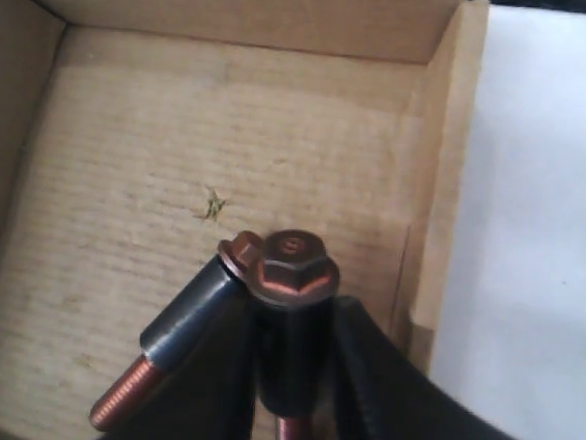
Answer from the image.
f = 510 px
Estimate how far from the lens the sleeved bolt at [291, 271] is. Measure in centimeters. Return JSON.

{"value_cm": 10.3}

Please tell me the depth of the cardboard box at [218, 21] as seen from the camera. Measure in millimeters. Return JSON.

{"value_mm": 153}

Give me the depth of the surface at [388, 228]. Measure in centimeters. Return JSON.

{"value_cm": 15.0}

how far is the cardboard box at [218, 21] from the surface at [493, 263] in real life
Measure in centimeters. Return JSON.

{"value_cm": 10.8}

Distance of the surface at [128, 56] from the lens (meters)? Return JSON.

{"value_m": 0.178}

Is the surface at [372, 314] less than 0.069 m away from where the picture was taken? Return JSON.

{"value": false}

